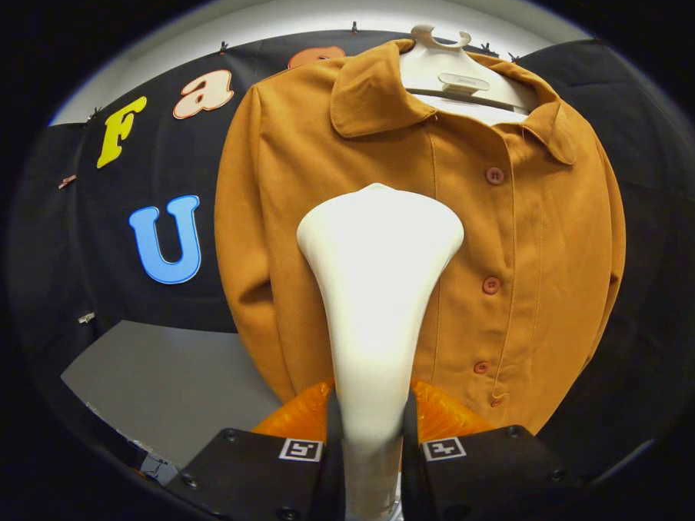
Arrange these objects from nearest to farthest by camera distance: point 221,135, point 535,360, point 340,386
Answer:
point 340,386, point 535,360, point 221,135

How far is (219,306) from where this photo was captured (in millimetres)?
775

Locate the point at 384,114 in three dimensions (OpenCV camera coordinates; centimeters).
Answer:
(2.3, -12.3, 15.4)

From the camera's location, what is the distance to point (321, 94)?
16.7 cm

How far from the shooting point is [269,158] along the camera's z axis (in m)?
0.180

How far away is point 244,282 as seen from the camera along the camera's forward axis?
189mm

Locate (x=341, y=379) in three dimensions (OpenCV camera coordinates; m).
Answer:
(-0.004, 0.063, 0.104)

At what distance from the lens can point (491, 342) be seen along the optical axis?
0.185m

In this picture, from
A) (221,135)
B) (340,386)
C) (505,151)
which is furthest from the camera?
(221,135)

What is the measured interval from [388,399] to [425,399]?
0.020 m

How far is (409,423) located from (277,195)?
18.7cm

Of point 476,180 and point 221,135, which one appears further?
point 221,135

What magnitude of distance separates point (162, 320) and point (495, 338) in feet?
3.441

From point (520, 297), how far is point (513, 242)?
5.6 cm

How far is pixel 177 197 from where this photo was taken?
2.156 feet

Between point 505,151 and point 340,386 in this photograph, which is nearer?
point 340,386

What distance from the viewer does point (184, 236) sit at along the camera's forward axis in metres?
0.698

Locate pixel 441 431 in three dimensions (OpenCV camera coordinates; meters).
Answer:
(0.034, 0.076, 0.070)

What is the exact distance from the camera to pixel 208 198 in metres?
0.677

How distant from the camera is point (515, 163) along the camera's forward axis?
15.5 cm

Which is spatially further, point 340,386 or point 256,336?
point 256,336

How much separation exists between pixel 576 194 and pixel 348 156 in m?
0.209

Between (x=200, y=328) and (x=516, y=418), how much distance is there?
958 mm
